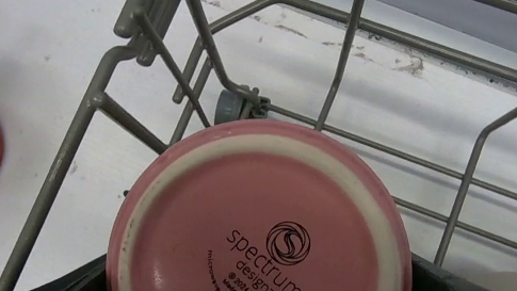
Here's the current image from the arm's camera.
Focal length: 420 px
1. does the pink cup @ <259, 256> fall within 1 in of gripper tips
nope
